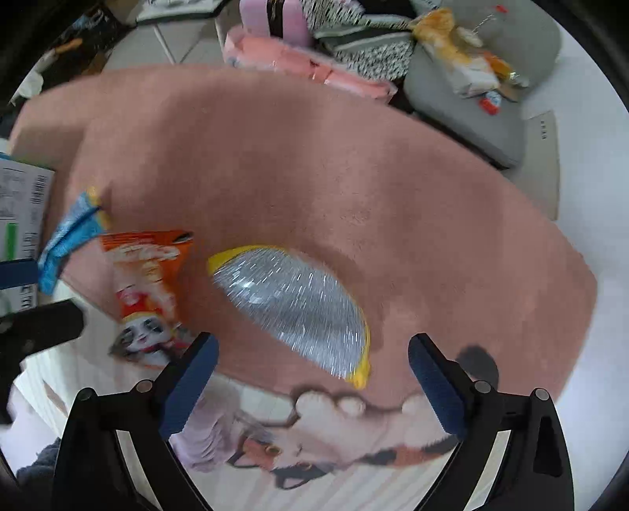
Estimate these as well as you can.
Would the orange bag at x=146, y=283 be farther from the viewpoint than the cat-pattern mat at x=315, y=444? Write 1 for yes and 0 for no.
0

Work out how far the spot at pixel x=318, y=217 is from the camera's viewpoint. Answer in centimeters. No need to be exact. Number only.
17

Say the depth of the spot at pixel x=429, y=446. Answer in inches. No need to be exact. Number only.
8

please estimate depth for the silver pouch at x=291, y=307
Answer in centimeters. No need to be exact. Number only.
16

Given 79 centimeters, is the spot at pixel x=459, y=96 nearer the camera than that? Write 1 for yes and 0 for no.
1

